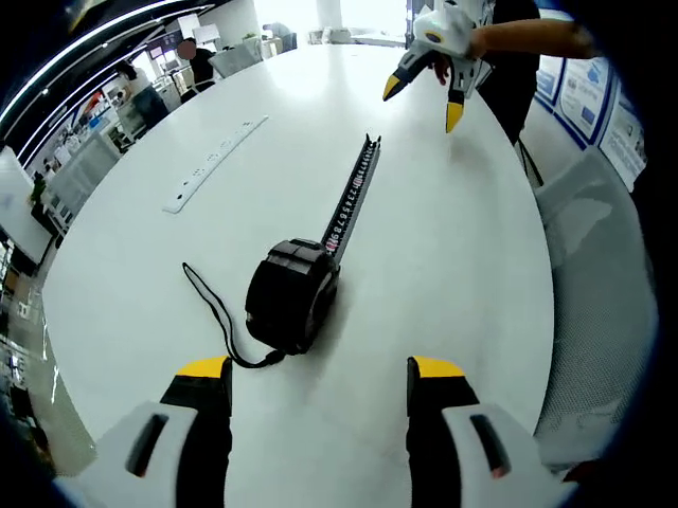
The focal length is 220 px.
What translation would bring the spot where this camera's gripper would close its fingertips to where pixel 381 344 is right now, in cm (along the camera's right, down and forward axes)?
(4.3, 1.9, 7.1)

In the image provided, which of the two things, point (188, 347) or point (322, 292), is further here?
point (188, 347)

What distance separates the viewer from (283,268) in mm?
136

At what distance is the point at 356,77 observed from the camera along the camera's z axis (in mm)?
556

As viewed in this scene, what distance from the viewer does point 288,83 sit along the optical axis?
0.553 meters

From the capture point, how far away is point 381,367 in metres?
0.177

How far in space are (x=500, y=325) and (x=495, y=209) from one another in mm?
174

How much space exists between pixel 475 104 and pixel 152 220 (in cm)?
91.1

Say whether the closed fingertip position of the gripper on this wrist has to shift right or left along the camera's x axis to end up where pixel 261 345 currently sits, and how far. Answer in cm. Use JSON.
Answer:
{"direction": "left", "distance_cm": 6.8}

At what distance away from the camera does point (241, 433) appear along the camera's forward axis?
0.483 ft

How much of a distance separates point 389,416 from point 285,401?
92mm

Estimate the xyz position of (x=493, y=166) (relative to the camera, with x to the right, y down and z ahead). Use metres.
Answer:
(0.302, -0.170, 0.307)

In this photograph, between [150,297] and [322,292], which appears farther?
[150,297]

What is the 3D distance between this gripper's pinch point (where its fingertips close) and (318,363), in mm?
76

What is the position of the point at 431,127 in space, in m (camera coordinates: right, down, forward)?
(0.207, -0.268, 0.367)

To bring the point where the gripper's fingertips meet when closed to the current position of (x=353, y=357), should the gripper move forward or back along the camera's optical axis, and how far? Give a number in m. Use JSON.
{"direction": "forward", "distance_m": 0.068}

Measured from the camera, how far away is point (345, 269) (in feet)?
0.738

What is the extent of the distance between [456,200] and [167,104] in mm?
3529

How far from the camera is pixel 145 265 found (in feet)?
0.791

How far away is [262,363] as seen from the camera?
179mm

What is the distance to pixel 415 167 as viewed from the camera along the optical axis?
29.9cm

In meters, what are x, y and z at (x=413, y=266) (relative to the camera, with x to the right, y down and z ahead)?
(0.087, 0.008, 0.222)

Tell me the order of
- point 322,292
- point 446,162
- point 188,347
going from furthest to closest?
point 446,162
point 188,347
point 322,292

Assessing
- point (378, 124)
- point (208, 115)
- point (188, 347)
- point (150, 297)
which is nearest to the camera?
point (188, 347)

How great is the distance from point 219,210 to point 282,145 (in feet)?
0.521

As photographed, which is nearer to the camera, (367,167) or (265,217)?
(265,217)

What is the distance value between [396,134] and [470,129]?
218 millimetres
